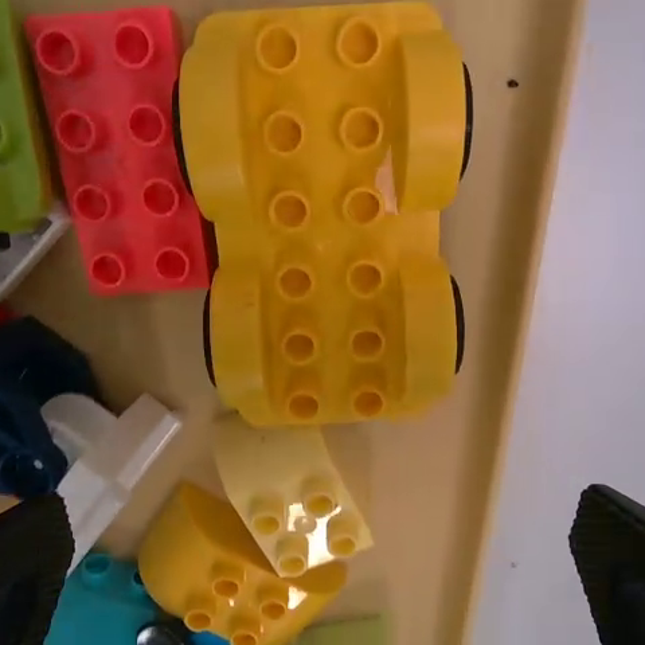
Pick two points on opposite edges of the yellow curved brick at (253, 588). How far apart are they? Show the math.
Actual span ≈ 6.0 cm
Edges: (148, 533), (312, 620)
Apparent span = √((312 - 148)² + (620 - 533)²) = 186 px
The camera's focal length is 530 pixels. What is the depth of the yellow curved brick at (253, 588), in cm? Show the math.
Distance = focal length × actual span / apparent span = 530 × 6.0 / 186 = 17.1 cm
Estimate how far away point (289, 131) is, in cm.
11.1
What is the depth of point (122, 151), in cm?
12.1
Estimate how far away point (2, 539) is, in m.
0.075
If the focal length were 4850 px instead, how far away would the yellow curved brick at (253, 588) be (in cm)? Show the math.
Distance = focal length × actual span / apparent span = 4850 × 6.0 / 186 = 156.5 cm
